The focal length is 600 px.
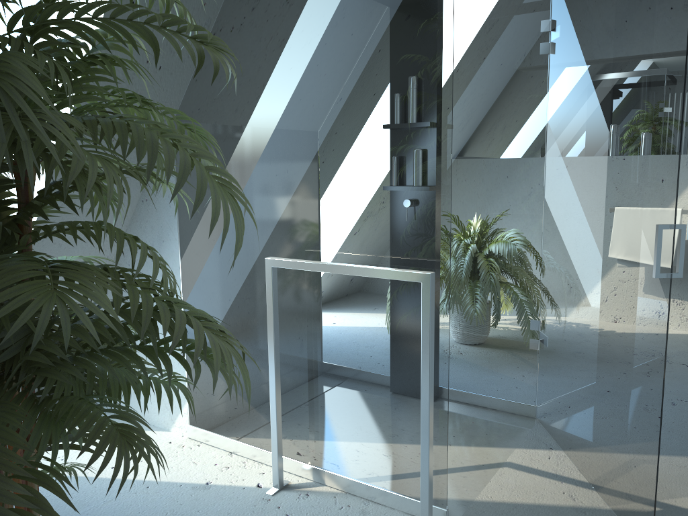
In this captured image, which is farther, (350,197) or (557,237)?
(557,237)

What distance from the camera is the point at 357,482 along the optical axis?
6.98 feet

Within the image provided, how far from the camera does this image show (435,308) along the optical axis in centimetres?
187

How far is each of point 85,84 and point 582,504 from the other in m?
2.01

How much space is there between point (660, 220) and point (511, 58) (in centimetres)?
121

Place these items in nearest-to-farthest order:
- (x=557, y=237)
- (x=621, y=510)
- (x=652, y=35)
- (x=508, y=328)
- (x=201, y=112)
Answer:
(x=652, y=35), (x=621, y=510), (x=201, y=112), (x=557, y=237), (x=508, y=328)

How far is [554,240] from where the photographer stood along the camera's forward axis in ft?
8.24

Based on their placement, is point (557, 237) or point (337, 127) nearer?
point (337, 127)

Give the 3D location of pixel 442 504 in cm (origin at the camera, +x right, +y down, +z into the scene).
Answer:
(32, 81, 195)

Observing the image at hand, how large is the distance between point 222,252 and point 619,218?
1444 mm

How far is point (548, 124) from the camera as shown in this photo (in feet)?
8.39

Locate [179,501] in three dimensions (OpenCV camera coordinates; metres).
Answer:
(-0.58, 0.87, 2.12)

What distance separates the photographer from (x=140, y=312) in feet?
3.15

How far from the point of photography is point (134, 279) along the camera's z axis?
996 mm

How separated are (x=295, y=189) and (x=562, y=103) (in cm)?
115

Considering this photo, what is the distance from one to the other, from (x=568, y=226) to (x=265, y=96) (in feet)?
4.19

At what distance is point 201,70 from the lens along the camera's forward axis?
229 cm

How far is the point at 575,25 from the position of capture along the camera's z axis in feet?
7.43

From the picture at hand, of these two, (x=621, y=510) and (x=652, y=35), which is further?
(x=621, y=510)

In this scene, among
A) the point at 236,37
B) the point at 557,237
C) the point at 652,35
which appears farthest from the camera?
the point at 557,237

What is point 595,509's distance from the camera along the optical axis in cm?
204

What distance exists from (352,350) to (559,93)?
1357 mm

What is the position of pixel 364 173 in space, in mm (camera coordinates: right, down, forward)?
(67, -276, 1948)
